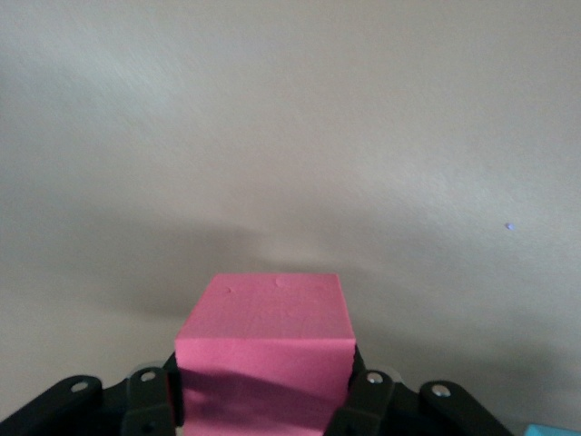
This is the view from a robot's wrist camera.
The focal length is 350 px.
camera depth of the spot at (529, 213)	0.249m
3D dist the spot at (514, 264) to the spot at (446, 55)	0.155m
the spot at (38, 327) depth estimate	0.235m
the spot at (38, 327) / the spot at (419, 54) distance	0.309m
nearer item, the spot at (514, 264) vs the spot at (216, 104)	the spot at (216, 104)
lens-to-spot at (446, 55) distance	0.224m
